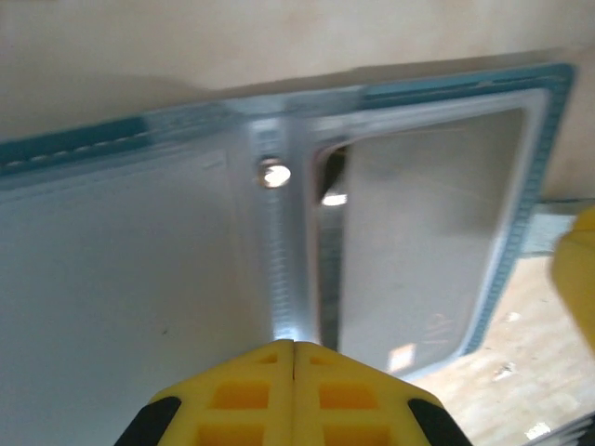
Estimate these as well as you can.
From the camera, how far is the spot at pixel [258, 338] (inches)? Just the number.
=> 4
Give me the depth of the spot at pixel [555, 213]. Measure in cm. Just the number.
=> 12
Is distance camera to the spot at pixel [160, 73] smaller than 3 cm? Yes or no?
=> No.
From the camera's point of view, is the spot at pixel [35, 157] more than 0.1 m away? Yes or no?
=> No.
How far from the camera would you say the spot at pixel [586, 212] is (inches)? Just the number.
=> 4
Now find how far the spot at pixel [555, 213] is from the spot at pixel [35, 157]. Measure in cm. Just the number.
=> 14
